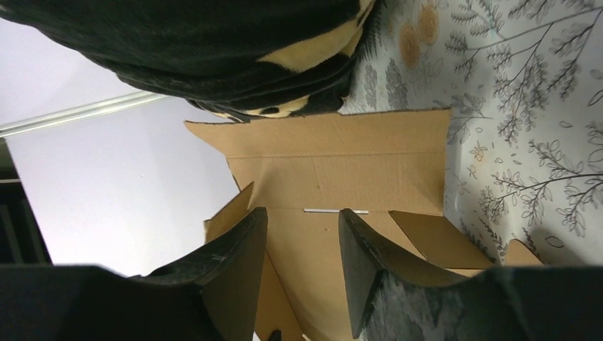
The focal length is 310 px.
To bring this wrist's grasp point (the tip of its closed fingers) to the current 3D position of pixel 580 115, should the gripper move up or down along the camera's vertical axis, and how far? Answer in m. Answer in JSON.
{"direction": "up", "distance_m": 0.042}

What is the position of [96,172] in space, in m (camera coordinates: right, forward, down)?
(-0.612, 0.895, -0.005)

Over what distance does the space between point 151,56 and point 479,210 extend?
24.6cm

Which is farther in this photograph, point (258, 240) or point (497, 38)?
point (497, 38)

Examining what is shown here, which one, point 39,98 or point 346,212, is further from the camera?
point 39,98

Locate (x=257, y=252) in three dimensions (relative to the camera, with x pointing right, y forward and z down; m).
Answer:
(-0.018, 0.115, 0.029)

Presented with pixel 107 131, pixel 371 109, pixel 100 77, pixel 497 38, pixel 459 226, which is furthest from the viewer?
pixel 107 131

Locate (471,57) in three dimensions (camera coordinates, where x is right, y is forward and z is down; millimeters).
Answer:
(99, 181, -69)

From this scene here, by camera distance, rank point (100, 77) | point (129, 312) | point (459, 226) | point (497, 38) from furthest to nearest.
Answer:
1. point (100, 77)
2. point (459, 226)
3. point (497, 38)
4. point (129, 312)

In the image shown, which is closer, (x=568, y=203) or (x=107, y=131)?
(x=568, y=203)

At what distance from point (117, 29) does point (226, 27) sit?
0.06 metres

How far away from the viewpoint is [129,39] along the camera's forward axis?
0.18m

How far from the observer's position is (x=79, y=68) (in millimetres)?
805

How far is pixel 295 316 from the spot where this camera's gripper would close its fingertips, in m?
0.32

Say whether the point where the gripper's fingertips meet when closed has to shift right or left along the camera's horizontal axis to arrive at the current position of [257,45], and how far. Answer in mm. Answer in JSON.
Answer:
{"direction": "left", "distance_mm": 29}

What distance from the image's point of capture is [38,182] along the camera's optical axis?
89.4 centimetres

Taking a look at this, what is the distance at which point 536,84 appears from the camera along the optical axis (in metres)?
0.14

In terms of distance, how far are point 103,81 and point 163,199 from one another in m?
0.36

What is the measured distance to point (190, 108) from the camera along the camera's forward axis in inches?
35.00

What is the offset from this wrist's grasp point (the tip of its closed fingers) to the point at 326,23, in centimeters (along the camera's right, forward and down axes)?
(1.5, 4.5, -11.4)

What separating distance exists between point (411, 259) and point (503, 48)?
133 millimetres

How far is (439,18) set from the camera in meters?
0.20

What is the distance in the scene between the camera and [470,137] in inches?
7.93

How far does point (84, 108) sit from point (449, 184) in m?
0.98

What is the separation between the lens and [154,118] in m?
0.89

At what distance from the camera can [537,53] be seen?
0.443 feet

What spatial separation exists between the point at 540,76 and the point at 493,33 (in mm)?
38
